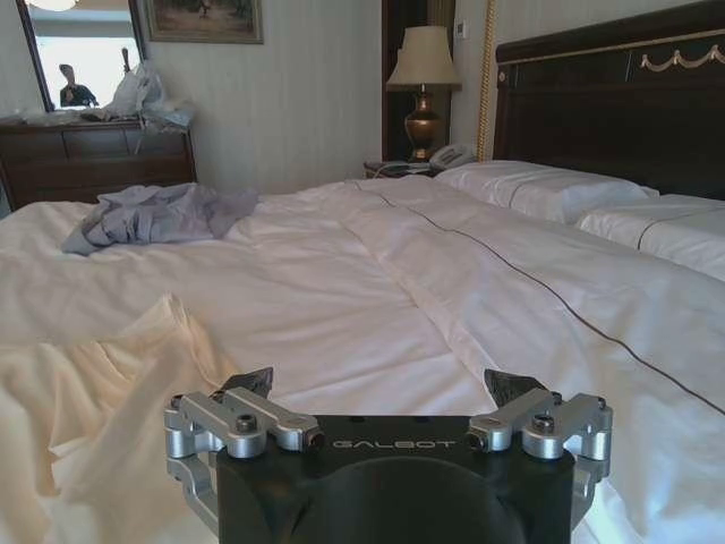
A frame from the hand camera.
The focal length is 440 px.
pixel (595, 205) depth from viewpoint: 1428mm
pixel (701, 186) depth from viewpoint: 1329mm
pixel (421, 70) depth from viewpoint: 2373mm
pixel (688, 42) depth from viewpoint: 1310mm
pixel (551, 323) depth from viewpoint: 647mm
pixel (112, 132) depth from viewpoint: 2843mm
